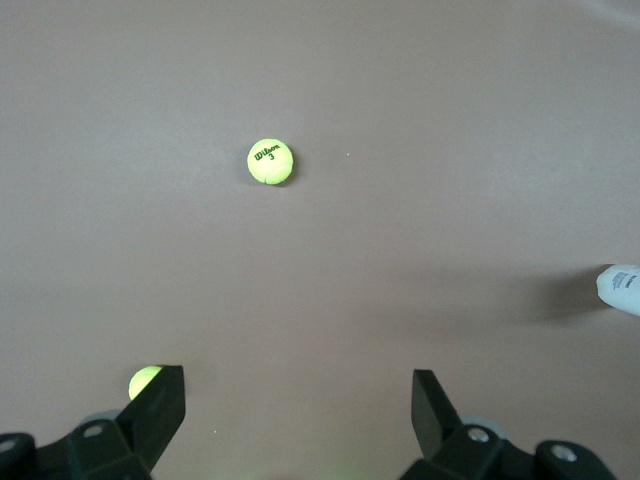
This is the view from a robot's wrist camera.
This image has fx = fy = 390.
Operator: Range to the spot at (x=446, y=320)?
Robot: 65.2 centimetres
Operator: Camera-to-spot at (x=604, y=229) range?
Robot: 63.5 centimetres
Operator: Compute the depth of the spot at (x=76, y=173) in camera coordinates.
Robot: 63.1 centimetres
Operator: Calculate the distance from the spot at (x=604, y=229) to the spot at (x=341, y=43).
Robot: 52.5 centimetres
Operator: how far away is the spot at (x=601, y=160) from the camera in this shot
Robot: 62.2 centimetres
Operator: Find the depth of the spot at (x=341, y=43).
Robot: 60.5 centimetres
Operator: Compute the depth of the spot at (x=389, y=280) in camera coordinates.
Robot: 64.5 centimetres
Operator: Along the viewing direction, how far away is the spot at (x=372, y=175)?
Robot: 62.7 centimetres
